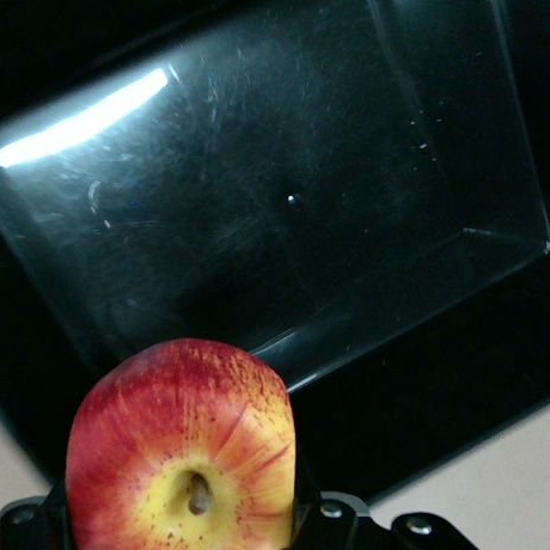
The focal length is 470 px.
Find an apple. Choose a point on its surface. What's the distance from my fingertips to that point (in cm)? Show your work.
Where the fingertips would meet: at (192, 467), depth ≈ 16.4 cm
Apple: at (182, 453), depth ≈ 11.3 cm
Forward = object depth − fingertip depth = 11.3 − 16.4 = -5.1 cm
Right of the fingertips ≈ 0.1 cm
Down from the fingertips ≈ -2.3 cm
Straight-line distance = √(forward² + right² + down²) = √((-5.1)² + 0.1² + (-2.3)²) = 5.6 cm
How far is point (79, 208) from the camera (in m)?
0.25
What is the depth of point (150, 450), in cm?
11.3
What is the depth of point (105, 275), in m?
0.26
